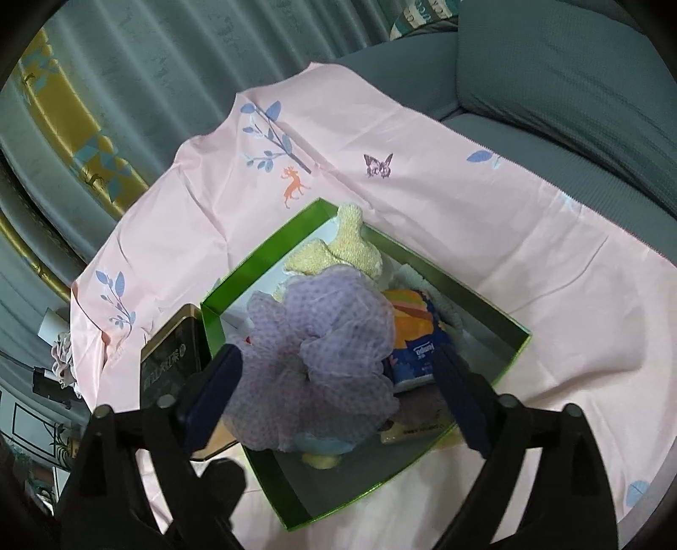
Seen from the camera, the black tin at (169, 355) lies at a depth of 0.227 m.
Seen from the camera, the surface at (490, 214) lies at a depth of 0.282 m.
Seen from the camera, the surface at (138, 213) lies at a depth of 0.470 m.
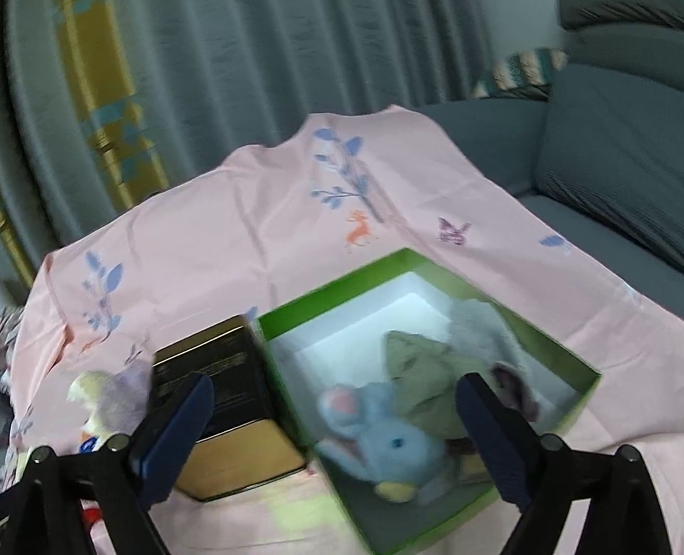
Seen from the camera, the olive-green cloth at (419, 375) lies at a depth of 0.191 m.
Seen from the camera, the surface at (233, 219) lies at a depth of 0.567 m.
Seen from the camera, the blue plush mouse at (383, 442) lies at a depth of 0.193 m.
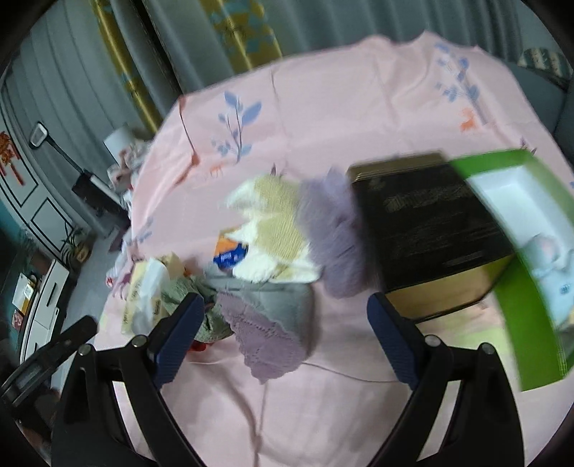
Seen from the camera, the black-and-gold box at (431, 234) lies at a depth of 0.132 m.
Seen from the camera, the surface at (369, 231) lies at a depth of 0.157 m.
Seen from the camera, the grey garment at (287, 302) lies at a depth of 0.207 m.
